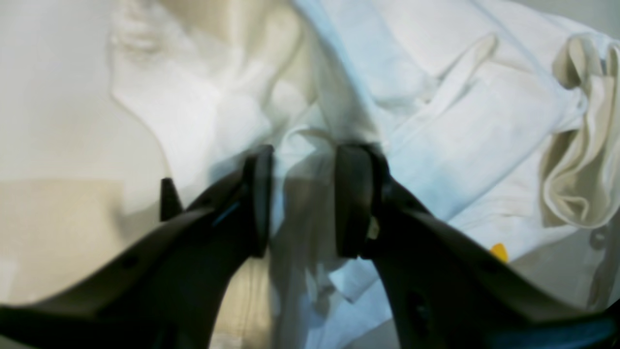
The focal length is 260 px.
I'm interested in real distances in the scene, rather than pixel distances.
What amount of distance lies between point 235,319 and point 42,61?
0.134m

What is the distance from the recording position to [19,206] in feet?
0.327

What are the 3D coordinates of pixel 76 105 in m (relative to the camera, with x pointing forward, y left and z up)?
(0.103, 0.094, 0.028)

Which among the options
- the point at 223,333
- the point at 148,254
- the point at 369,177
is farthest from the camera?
the point at 223,333

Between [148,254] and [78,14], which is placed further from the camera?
[78,14]

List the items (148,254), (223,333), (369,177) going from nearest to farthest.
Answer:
(148,254) → (369,177) → (223,333)

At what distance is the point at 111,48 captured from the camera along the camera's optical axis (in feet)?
0.345

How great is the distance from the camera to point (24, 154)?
98 millimetres

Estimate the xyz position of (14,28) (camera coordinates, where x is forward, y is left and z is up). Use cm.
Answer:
(9.3, 11.0, 5.5)

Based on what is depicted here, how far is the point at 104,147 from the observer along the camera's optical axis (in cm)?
10.8

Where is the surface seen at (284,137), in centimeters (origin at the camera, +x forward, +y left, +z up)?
(12.1, 1.4, 1.8)

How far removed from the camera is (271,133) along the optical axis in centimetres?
12.1

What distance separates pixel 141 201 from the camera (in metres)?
0.115

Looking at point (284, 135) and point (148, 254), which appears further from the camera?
point (284, 135)

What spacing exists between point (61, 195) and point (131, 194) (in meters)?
0.024

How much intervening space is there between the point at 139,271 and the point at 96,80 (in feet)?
0.299

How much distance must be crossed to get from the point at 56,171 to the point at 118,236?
0.035 m

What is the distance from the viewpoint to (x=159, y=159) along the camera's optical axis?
0.379 feet

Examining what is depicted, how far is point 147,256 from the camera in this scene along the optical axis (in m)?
0.060

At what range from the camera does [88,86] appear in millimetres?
103

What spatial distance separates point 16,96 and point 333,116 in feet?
0.402

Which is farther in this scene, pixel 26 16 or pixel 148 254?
pixel 26 16
